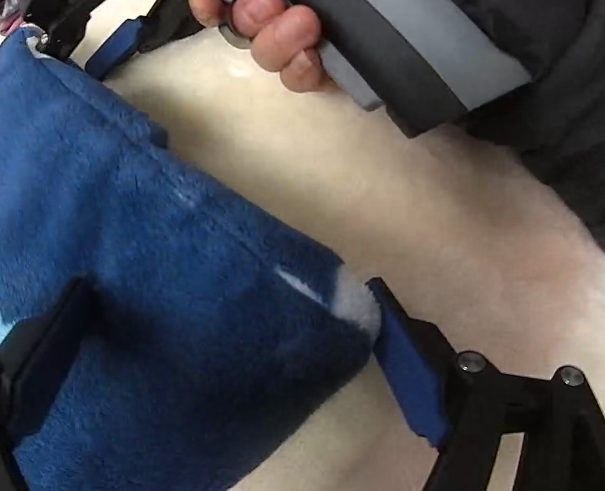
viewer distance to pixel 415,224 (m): 0.136
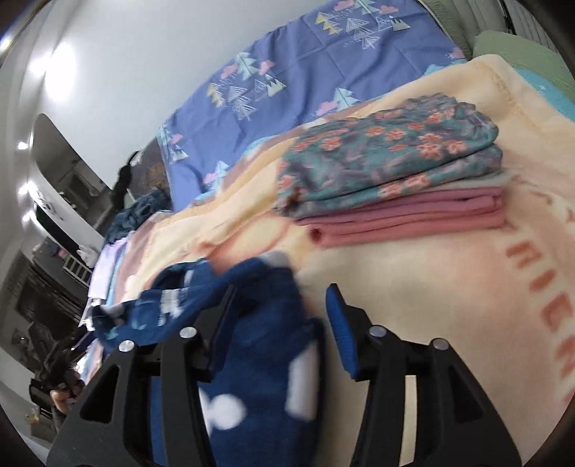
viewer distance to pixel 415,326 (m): 0.123
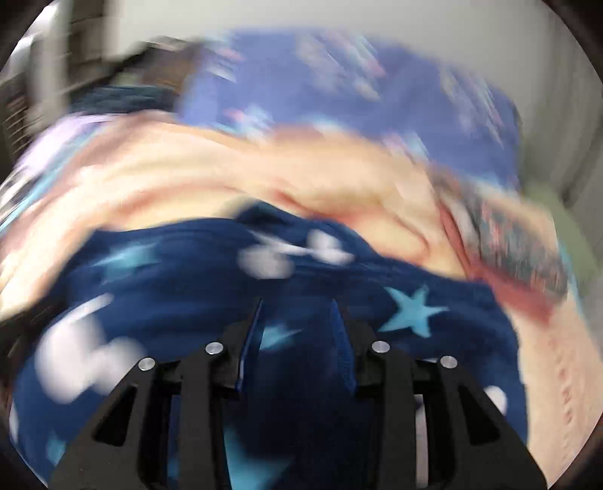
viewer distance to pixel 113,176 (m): 0.344
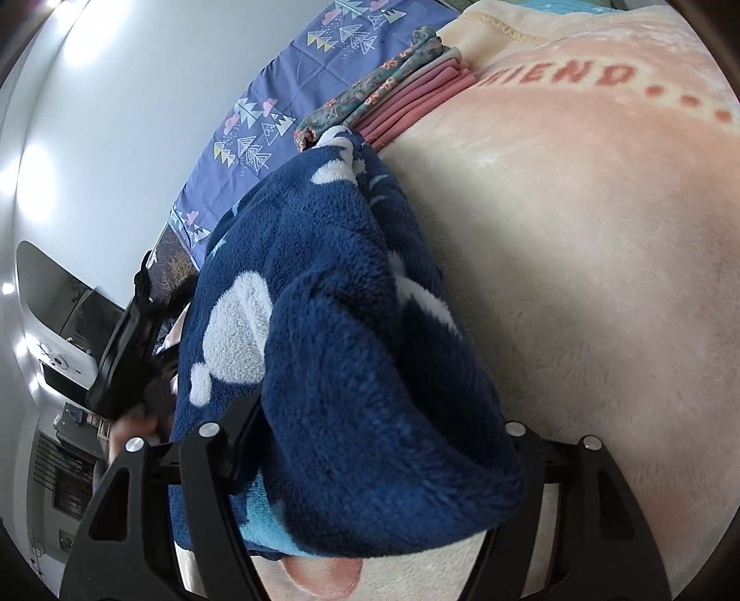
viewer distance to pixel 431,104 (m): 0.227
